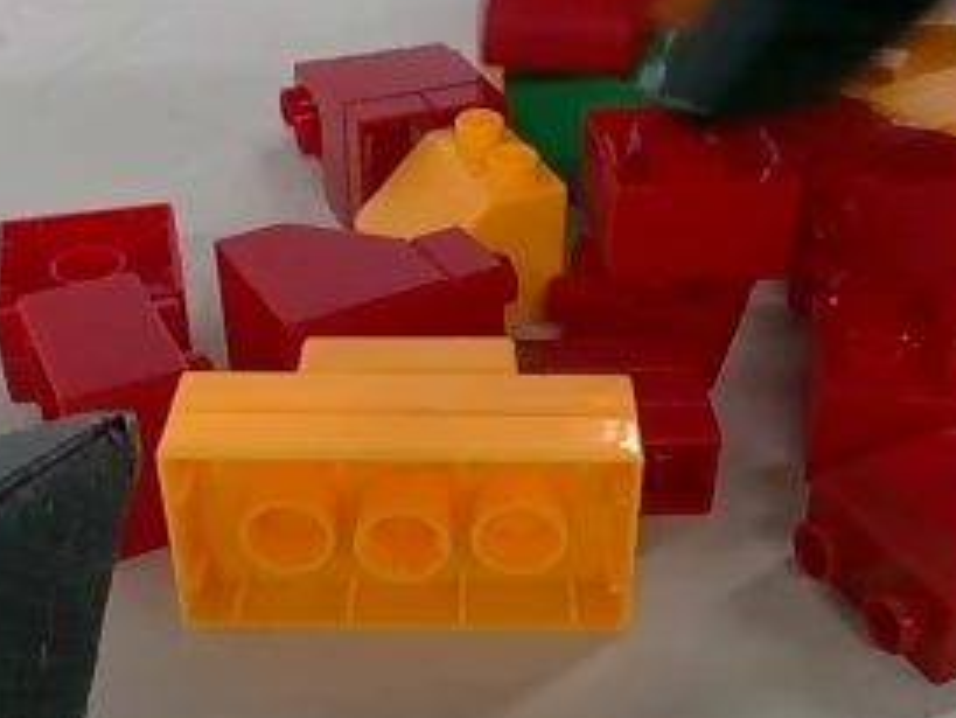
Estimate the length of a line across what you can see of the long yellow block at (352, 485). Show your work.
True size ~ 5.4 cm
Endpoints: (162, 485), (642, 485)
Size in pixels = 642 - 162 = 480 px
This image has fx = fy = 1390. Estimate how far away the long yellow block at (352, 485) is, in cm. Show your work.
Distance from the camera = focal length * true size / size in pixels = 1390 * 5.4 / 480 = 15.6 cm
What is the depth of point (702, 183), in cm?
20.0
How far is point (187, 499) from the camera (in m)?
0.156
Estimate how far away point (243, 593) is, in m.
0.166
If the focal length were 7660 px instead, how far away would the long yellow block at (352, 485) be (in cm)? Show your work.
Distance from the camera = focal length * true size / size in pixels = 7660 * 5.4 / 480 = 86.2 cm
